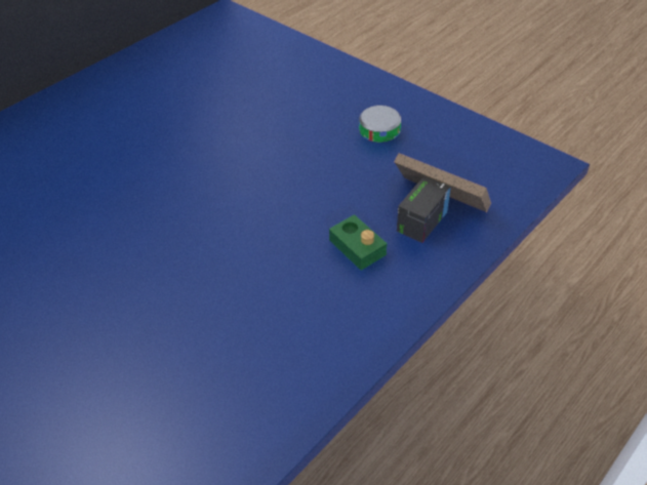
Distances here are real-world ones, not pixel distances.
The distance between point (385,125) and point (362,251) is 34 cm.
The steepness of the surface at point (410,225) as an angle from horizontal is 90 deg.
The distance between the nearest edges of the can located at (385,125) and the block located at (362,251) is 24 cm.
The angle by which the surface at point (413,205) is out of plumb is 89 deg.
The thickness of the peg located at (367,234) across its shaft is 2 cm.
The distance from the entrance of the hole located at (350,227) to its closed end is 1 cm.
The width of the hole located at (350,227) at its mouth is 3 cm.
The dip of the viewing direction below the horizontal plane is 47 deg.
